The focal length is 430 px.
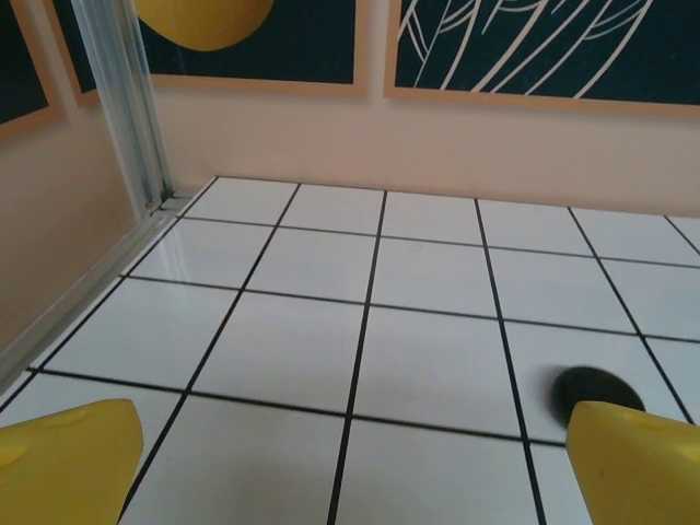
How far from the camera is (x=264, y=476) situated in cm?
22.1

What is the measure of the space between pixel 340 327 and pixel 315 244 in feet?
0.369

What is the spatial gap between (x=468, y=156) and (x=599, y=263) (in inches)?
6.62

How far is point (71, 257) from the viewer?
1.321 ft

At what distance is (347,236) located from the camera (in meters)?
0.412

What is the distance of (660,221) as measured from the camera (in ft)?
1.470

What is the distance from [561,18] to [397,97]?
0.523 feet

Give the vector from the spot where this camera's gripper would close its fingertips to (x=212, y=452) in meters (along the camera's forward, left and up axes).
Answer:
(0.137, 0.074, -0.066)

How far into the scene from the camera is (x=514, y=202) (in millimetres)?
483

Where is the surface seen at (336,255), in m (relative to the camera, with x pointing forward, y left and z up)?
(0.385, 0.010, 0.008)

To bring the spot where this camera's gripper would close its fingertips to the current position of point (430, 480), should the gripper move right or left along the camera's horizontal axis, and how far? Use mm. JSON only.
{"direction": "right", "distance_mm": 41}

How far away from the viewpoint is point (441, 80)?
42.4 cm

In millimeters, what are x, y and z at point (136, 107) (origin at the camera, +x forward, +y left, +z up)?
(458, 226, 168)

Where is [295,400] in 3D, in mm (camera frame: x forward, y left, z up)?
(259, 31, -81)

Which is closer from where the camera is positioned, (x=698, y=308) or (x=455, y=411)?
(x=455, y=411)

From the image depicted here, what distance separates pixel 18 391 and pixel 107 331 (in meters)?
0.060

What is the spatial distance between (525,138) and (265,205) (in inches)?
11.01

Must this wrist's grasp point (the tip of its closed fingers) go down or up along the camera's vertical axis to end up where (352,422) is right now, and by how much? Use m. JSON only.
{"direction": "down", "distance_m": 0.056}

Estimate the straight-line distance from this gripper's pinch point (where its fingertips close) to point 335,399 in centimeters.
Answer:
17.3

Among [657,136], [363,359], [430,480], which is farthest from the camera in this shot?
[657,136]

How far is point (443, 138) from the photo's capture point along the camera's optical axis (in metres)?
0.456

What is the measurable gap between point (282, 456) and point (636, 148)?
17.53 inches

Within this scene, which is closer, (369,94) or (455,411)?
(455,411)

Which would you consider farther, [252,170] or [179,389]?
[252,170]

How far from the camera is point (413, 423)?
0.813ft

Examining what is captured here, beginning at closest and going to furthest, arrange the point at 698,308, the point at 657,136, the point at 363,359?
1. the point at 363,359
2. the point at 698,308
3. the point at 657,136

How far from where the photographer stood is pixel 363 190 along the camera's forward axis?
0.492m
